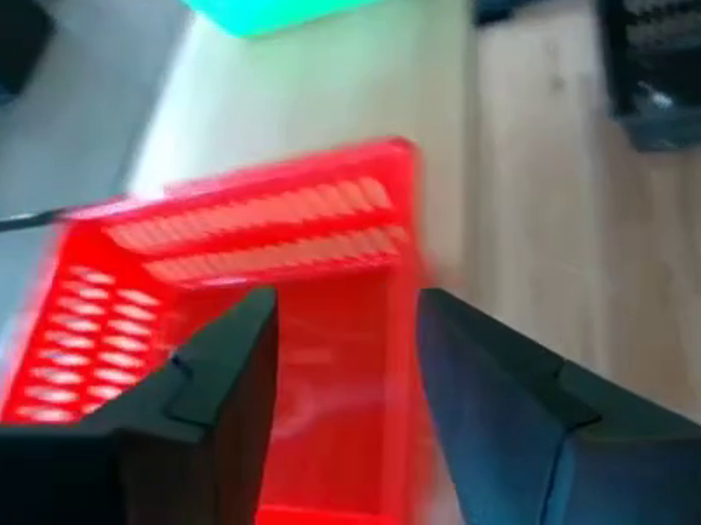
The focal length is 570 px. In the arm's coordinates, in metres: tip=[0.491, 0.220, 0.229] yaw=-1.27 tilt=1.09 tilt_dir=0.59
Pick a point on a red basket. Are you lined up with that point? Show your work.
Red basket: at (334, 362)
Going straight down, the gripper lands at: (569, 519)
Gap right in the image ≈ -0.048 m
Gap up in the image ≈ 0.033 m
Image right, in the arm's axes = (cos(yaw), sin(yaw)) = (cos(-1.27), sin(-1.27)) = (0.296, -0.955)
Image up, in the arm's axes = (-sin(yaw), cos(yaw)) = (0.955, 0.296)
Move = gap right × image right + gap up × image up = -0.048 × (0.296, -0.955) + 0.033 × (0.955, 0.296) = (0.017, 0.056) m
Goal = tip + move = (0.491, 0.220) + (0.017, 0.056) = (0.508, 0.276) m
Length of the move = √(0.017² + 0.056²) = 0.059 m
Lined up (within 0.02 m)? 0.059 ≥ 0.02, so no
